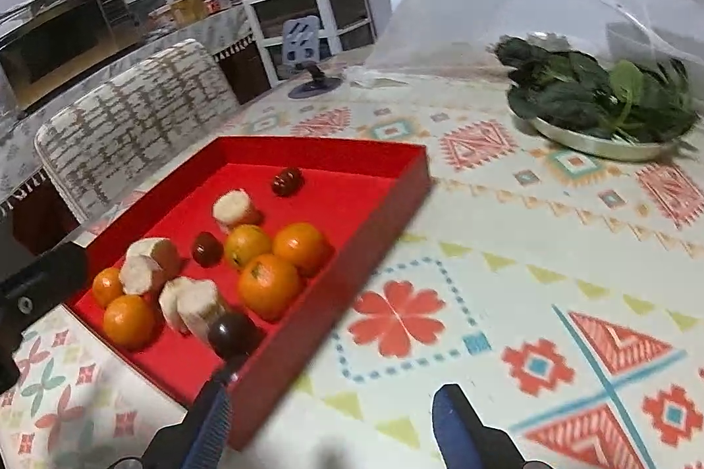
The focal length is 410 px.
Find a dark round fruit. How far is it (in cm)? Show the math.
Pixel: (231, 336)
Endpoints: (216, 353), (250, 319)
Apparent size = √((250 - 216)² + (353 - 319)²) = 48 px
Physical size ≈ 2.6 cm
Distance from the camera = focal length · physical size / apparent size = 410 · 2.6 / 48 = 22.2 cm
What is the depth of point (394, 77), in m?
0.48
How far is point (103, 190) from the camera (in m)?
0.60
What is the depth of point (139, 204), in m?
0.34
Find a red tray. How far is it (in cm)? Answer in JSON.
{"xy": [363, 191], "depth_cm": 31.1}
